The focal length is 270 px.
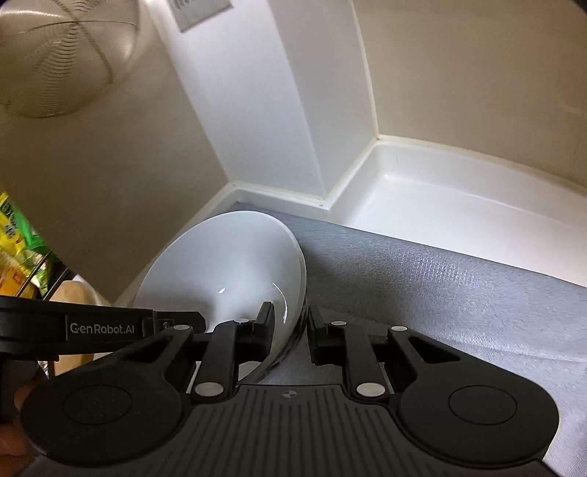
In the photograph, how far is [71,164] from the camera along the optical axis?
0.200 metres

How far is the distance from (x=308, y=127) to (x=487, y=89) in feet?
0.677

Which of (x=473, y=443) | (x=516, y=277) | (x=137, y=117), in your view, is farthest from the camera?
(x=137, y=117)

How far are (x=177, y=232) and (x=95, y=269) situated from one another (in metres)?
0.115

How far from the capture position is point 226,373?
6.3 centimetres

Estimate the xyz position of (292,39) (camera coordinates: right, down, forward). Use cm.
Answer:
(0.6, -17.2, 18.8)

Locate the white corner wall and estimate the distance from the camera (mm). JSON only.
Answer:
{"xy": [279, 110], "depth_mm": 237}

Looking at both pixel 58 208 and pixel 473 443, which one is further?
pixel 58 208

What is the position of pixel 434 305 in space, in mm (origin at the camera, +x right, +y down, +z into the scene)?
(131, 56, 215)

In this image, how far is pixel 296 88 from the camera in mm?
211

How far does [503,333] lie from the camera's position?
0.172 meters

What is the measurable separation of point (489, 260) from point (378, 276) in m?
0.118

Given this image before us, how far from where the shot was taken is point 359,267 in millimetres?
264

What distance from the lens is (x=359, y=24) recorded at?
0.233m

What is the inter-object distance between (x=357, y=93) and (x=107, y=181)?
295mm

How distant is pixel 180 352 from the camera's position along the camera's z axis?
0.073 meters

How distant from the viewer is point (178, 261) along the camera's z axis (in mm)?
175

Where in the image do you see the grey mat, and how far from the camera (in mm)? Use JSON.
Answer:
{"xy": [440, 286], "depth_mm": 223}

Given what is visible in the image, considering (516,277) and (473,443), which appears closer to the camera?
(473,443)
